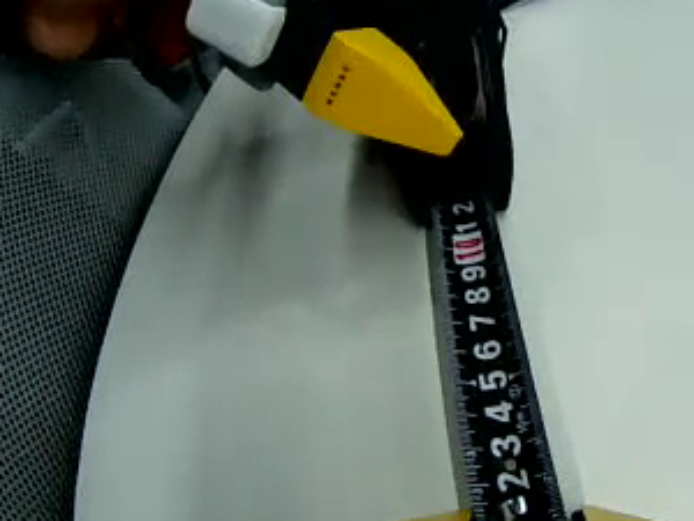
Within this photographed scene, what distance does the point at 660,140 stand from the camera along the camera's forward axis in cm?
18.2

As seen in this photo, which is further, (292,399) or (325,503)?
(292,399)

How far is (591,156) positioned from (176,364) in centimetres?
19.4

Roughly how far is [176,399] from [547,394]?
137mm

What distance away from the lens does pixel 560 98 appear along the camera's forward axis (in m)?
0.219

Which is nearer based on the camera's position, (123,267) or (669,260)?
(669,260)

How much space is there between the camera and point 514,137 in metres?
0.208

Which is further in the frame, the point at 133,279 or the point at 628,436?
the point at 133,279

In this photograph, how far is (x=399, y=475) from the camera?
0.135 m

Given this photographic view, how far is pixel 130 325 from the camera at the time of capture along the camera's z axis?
21.4cm

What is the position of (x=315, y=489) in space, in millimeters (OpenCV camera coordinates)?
(-14, 69, 141)

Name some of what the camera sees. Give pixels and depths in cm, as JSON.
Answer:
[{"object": "dark blade", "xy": [486, 385], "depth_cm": 12.5}]

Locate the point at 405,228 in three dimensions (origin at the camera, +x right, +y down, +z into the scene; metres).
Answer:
(0.023, -0.013, 0.194)

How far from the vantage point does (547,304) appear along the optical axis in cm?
15.3

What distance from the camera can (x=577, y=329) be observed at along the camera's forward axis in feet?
0.469

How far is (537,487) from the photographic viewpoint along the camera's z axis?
104 mm

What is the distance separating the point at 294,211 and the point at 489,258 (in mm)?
100

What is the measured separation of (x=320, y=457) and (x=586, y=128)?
0.586ft
